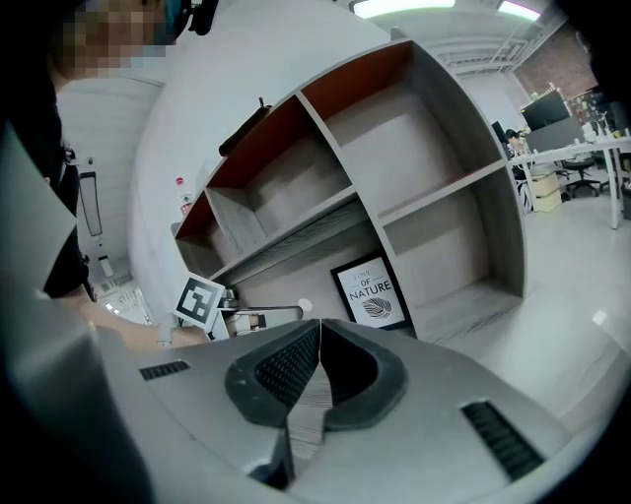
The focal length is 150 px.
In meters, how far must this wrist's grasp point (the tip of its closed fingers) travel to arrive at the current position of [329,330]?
0.022

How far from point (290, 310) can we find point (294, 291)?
26.6 centimetres

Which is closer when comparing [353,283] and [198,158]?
[353,283]

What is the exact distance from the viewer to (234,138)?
238 mm

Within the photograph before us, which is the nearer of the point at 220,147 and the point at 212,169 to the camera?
the point at 220,147

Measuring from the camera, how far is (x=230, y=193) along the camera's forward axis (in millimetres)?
384

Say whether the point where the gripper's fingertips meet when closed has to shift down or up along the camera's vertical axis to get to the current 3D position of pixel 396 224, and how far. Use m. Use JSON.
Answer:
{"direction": "up", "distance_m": 0.109}

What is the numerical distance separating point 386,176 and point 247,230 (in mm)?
386

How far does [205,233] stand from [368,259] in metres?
0.644

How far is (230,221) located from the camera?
35.1 centimetres

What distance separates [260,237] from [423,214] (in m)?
0.442

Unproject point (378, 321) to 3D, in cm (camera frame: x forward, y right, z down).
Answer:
(35.2, 15.5, 19.2)

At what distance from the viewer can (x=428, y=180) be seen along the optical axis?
10.80 inches

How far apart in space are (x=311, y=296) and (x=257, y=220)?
0.966 feet

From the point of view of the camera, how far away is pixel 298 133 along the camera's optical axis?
31.3 centimetres

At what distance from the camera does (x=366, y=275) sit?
0.363 meters

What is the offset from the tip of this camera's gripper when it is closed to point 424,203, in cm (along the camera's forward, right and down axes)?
(8.1, 16.2, -11.9)

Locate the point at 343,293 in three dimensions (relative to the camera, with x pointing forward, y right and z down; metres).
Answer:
(0.390, 0.067, 0.124)

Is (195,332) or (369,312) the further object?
(369,312)

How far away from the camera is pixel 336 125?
30.1 cm

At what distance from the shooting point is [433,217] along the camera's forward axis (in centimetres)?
29.3

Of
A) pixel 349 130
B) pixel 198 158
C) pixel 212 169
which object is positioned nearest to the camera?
pixel 349 130

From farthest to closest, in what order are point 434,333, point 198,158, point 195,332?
point 198,158
point 434,333
point 195,332

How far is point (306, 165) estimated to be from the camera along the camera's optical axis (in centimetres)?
35.6

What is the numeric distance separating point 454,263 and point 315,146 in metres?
0.460

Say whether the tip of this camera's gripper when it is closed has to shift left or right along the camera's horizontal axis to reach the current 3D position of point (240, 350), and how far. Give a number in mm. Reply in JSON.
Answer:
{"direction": "left", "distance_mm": 31}

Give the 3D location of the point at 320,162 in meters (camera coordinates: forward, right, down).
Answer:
(0.344, 0.005, -0.215)
